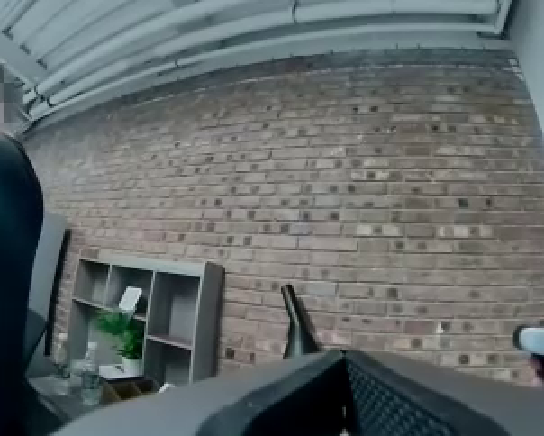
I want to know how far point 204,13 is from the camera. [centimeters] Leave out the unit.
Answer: 126.4
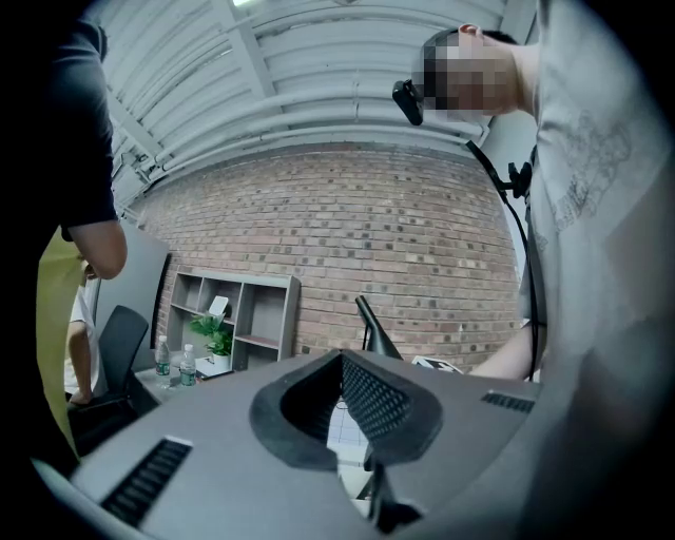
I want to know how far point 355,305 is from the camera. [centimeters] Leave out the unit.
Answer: 78.3
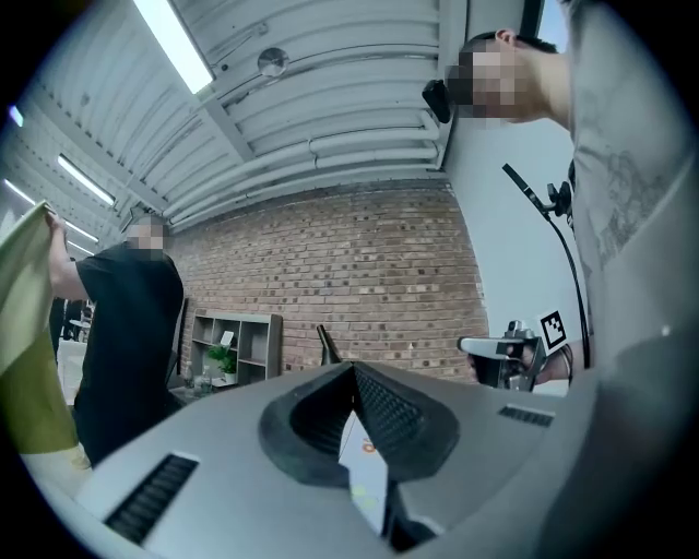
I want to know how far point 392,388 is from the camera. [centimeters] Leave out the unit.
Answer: 7.6
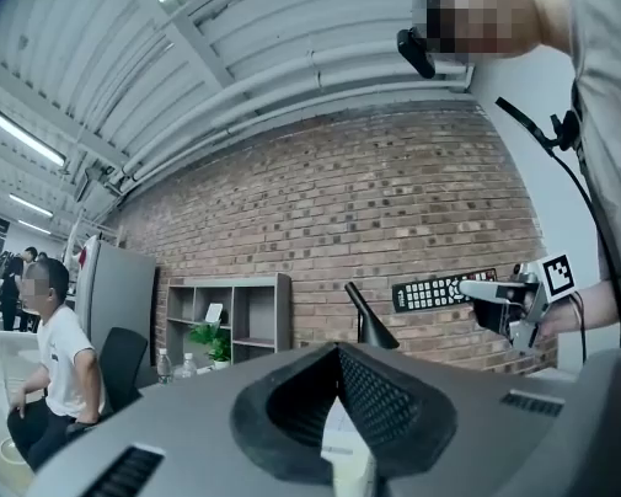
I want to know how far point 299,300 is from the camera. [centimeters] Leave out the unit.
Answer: 92.4
